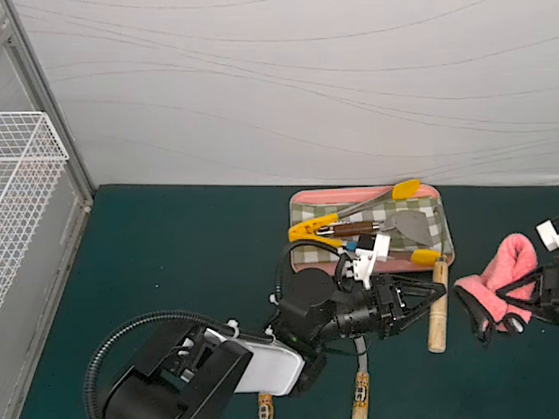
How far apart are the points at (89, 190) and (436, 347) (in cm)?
83.3
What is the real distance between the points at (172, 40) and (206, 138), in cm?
21.1
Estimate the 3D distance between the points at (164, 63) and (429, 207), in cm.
57.0
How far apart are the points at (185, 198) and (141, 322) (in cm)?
74.0
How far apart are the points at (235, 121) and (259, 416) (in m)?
0.556
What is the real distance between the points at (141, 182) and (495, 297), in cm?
78.4
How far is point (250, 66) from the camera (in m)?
1.055
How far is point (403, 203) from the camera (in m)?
1.199
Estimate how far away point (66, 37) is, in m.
0.993
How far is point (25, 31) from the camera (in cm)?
98.5
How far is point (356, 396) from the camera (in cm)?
92.4
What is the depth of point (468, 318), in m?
0.843
